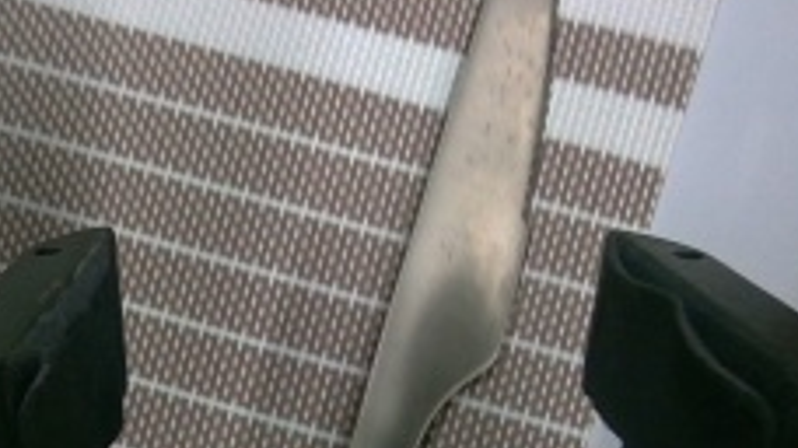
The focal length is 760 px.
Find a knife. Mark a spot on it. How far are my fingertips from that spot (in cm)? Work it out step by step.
Where the fingertips would meet: at (338, 278), depth: about 10.8 cm
Knife: at (474, 243), depth: about 13.8 cm
Forward = object depth - fingertip depth = 13.8 - 10.8 = 3.0 cm
Right of the fingertips: about 2.6 cm
Down from the fingertips: about -0.8 cm
Total distance = sqrt(forward^2 + right^2 + down^2) = sqrt(3.0^2 + 2.6^2 + (-0.8)^2) = 4.0 cm
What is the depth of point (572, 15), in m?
0.14
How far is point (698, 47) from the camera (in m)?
0.14
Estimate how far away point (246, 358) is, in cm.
14.1
